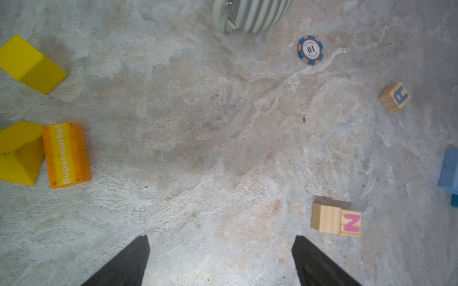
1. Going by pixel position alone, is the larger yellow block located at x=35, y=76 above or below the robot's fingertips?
In the image, the larger yellow block located at x=35, y=76 is above the robot's fingertips.
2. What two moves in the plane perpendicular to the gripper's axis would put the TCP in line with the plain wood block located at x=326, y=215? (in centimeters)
Shift 13.3 centimeters right and 6.7 centimeters down.
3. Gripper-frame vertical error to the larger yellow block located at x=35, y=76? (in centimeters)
Move the gripper 8.0 centimeters up.
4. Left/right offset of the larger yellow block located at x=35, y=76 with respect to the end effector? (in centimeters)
It's 17.4 centimeters left.
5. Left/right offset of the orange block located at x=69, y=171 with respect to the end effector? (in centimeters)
It's 14.7 centimeters left.
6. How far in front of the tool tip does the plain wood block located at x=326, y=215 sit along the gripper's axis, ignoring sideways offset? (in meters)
Roughly 0.082 meters.
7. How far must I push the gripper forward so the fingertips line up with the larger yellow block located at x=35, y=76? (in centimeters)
10.7 centimeters ahead.
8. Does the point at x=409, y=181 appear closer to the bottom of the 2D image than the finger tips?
No.
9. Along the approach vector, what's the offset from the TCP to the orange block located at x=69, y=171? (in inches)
Around 2.9 inches forward.
